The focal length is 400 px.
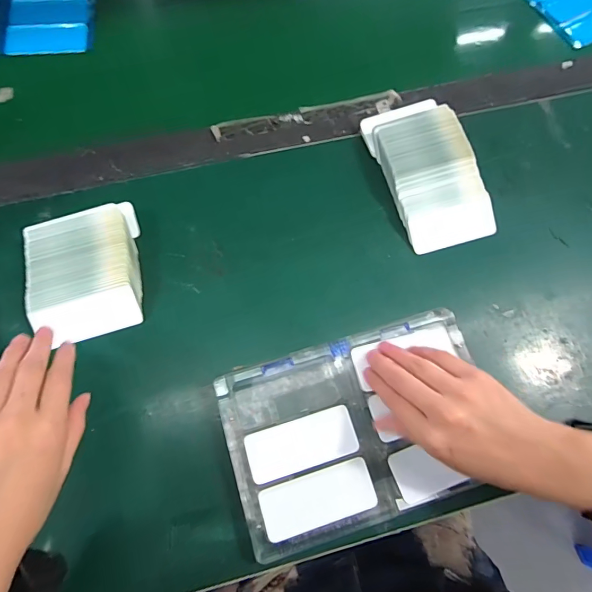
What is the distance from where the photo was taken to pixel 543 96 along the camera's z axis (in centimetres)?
43.6

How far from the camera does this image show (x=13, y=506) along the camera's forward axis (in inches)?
8.33

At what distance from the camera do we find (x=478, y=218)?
373mm

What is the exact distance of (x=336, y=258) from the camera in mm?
366

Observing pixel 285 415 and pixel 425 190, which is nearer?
pixel 285 415

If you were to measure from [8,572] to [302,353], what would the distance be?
22.2cm

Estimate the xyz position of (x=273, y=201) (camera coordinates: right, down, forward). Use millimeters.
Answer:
(-21, -89, 377)

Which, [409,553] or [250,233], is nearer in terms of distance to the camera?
[250,233]

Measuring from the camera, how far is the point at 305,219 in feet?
1.228

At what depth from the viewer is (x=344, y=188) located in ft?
1.268

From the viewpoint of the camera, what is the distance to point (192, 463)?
1.056ft

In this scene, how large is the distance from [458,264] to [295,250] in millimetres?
151

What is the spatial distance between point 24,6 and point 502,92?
54.6 centimetres

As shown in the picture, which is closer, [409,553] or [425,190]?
[425,190]

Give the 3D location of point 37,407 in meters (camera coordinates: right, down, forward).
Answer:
(-0.156, 0.068, 0.241)

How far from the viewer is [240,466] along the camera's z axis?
306 mm

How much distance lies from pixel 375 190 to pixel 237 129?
0.152 m

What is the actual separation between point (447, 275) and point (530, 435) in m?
0.162

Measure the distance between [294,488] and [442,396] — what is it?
0.428 ft

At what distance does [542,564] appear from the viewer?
98.6 centimetres

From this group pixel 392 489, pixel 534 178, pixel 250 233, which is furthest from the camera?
pixel 534 178

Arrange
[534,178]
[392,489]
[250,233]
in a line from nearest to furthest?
[392,489]
[250,233]
[534,178]

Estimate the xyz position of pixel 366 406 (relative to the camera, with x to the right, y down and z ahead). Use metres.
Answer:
(0.056, 0.087, 0.315)
